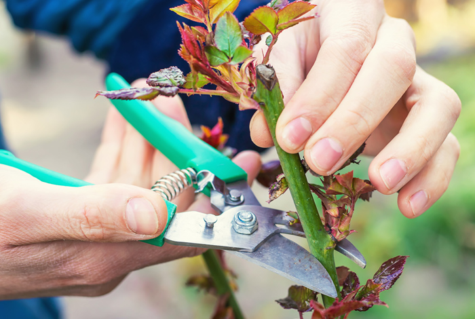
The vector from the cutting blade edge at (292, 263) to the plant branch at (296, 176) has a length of four centimetres.
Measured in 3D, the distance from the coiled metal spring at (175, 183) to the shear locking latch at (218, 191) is two centimetres.
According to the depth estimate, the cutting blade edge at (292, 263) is twenty-four centimetres from the camera.
